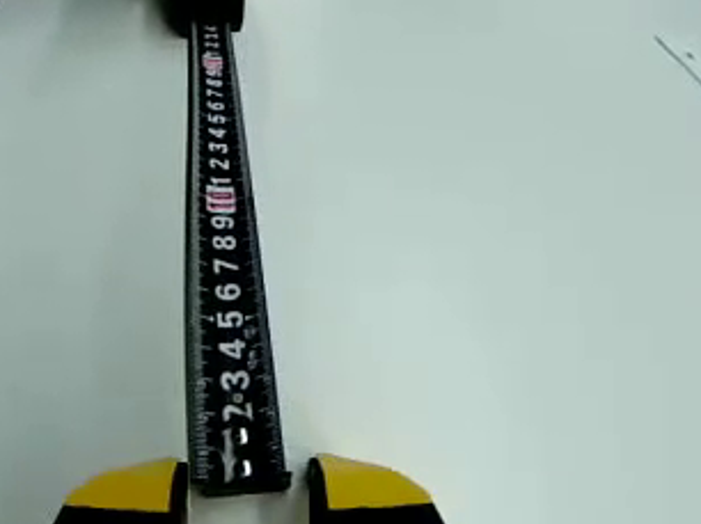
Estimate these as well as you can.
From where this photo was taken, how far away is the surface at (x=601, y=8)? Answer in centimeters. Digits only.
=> 35.3
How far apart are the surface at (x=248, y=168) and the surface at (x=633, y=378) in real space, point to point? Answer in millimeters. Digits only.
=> 171
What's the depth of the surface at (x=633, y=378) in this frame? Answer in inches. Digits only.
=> 6.1
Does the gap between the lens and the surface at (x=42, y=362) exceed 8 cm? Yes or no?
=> Yes
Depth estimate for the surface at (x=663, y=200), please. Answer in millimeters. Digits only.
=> 213
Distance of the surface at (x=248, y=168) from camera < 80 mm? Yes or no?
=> No
